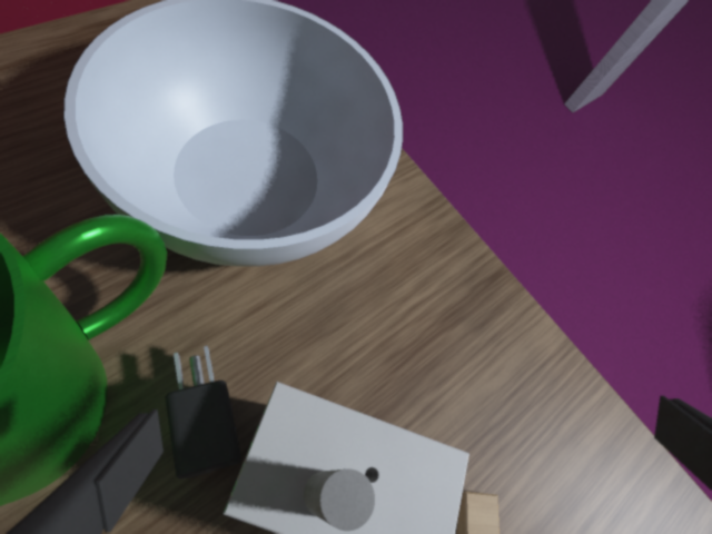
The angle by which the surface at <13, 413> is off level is 88 deg.
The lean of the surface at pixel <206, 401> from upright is 90 deg.
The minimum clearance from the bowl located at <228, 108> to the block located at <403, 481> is 2 inches.
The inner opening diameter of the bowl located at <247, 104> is 6 inches.
